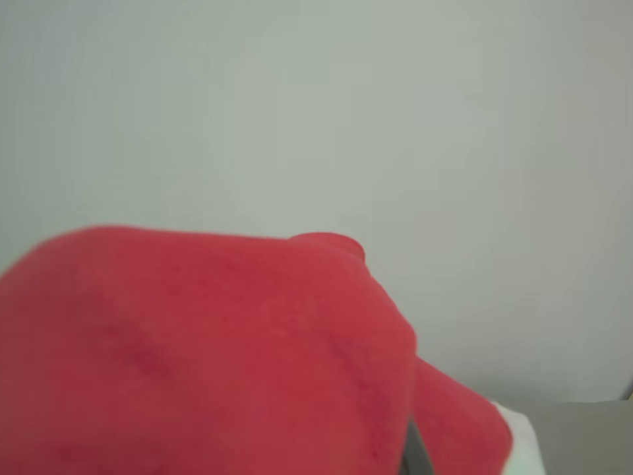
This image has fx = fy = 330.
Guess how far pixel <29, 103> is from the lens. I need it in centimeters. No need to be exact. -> About 45 cm.
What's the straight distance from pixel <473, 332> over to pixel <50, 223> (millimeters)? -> About 813 mm.
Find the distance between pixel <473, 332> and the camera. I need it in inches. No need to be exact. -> About 27 in.
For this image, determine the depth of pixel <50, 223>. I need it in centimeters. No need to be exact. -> About 49 cm.
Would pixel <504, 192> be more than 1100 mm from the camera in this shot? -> No.
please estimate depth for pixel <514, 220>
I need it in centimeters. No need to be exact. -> About 63 cm.
